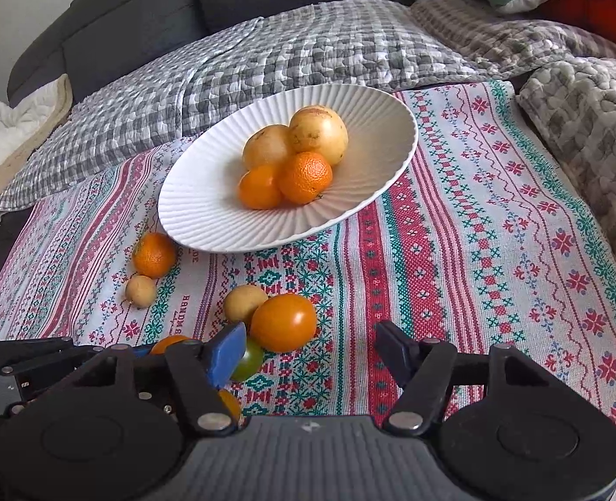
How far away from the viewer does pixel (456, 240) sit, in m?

0.178 m

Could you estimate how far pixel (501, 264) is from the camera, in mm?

169 mm

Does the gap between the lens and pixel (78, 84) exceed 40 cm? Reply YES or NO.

YES

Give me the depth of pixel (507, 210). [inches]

7.1 in

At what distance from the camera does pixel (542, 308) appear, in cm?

14.3 cm

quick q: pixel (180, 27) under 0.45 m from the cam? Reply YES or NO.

NO

